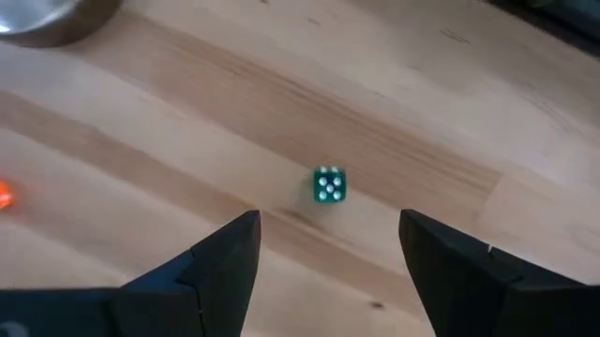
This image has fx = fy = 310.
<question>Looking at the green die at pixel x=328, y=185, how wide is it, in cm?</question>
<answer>About 1.6 cm.</answer>
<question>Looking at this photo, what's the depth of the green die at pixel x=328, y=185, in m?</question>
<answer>About 0.144 m.</answer>
